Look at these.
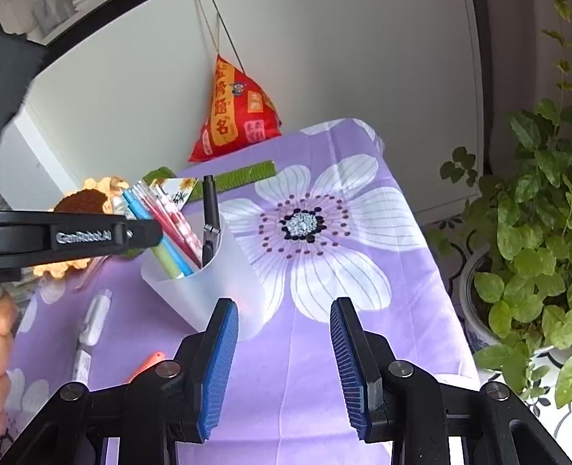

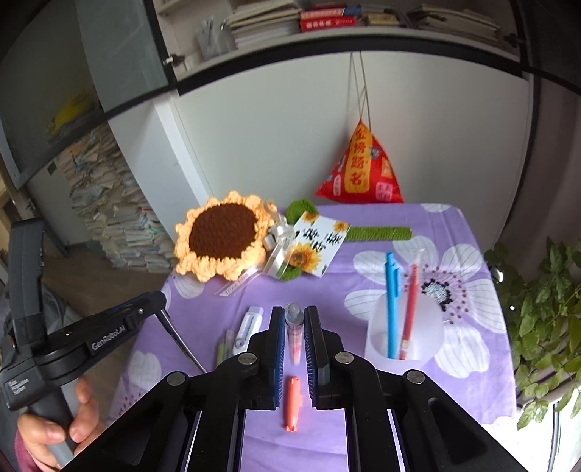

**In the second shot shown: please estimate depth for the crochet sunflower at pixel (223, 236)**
36.8 cm

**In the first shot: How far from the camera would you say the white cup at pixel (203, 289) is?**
22.1 cm

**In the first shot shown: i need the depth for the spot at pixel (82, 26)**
51.0 cm

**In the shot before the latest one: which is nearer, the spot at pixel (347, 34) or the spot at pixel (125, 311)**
The spot at pixel (125, 311)

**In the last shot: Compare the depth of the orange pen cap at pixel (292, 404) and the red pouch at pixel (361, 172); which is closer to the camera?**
The orange pen cap

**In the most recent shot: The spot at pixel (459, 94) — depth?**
39.0 cm

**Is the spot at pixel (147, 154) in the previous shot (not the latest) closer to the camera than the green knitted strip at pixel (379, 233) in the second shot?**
No

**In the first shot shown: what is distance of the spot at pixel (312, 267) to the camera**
30.5 cm

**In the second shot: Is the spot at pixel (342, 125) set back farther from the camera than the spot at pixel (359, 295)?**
Yes

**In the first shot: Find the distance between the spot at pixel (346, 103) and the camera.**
67.8 cm

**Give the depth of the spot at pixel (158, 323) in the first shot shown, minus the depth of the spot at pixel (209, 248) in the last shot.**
-5.3 cm

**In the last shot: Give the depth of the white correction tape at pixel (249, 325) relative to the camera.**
29.5 cm

